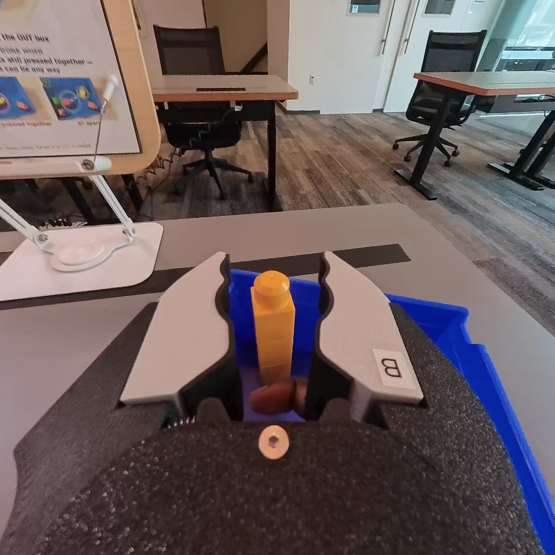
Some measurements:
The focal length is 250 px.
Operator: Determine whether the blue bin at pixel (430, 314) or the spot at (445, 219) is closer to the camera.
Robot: blue bin at pixel (430, 314)
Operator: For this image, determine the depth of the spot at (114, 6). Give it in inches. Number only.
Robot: 8.8
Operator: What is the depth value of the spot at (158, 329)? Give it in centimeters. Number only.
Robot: 8.0
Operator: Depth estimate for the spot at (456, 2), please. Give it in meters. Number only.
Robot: 3.353
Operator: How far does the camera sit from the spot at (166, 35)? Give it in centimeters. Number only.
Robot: 166.2
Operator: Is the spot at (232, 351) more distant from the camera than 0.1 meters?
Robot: Nope.
